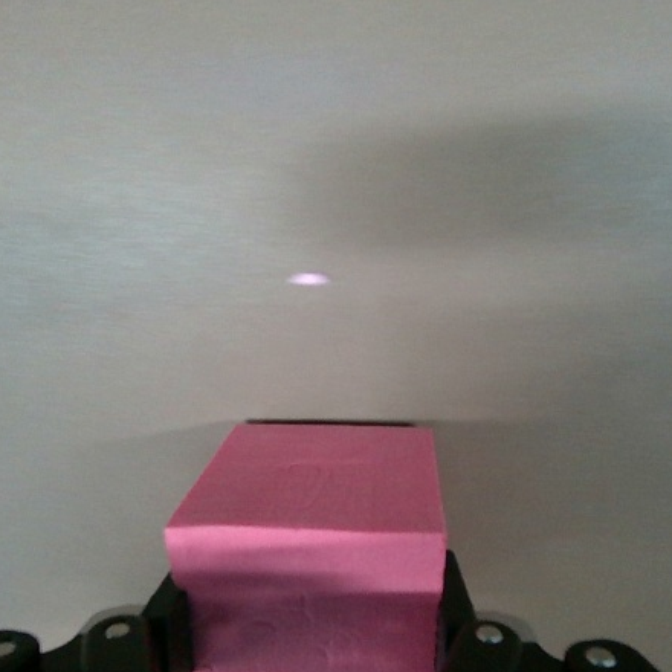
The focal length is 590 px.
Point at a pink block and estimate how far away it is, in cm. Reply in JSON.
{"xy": [306, 541], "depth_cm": 12.4}
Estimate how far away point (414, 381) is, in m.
0.181
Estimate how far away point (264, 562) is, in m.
0.126
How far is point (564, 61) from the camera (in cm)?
15.6
